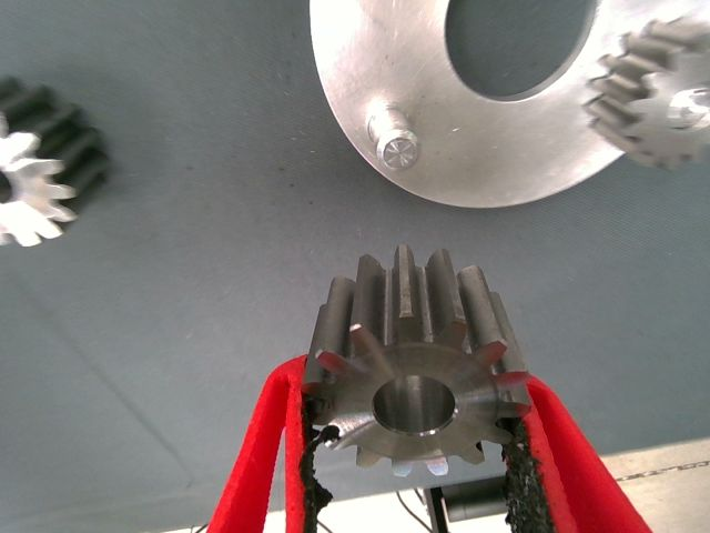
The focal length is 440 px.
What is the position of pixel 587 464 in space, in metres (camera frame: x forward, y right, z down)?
(0.069, 0.036, 0.031)

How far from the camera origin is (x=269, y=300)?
0.715 feet

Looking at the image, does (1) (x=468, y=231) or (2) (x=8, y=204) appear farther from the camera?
(1) (x=468, y=231)

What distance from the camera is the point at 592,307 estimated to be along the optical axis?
239 mm

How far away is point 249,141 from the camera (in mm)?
168

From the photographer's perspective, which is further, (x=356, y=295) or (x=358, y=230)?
(x=358, y=230)

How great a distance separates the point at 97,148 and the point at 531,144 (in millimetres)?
171

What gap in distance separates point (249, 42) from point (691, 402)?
35.9 cm

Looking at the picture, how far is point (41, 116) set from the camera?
151mm

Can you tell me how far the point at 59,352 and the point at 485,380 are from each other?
23.9 cm

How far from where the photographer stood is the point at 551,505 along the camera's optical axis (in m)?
0.066

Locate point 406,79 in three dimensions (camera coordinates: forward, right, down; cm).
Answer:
(15.5, 1.6, -6.9)

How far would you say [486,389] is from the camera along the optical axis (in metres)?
0.078

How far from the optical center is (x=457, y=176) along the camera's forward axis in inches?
7.09

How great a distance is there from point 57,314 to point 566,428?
0.762 ft

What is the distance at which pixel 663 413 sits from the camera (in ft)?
1.021

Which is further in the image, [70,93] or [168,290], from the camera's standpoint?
[168,290]

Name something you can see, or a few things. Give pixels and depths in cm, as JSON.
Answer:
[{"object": "plate", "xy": [366, 78], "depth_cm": 15.5}, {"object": "larger gear", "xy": [39, 161], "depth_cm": 13.4}, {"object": "smaller gear", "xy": [413, 372], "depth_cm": 7.7}]
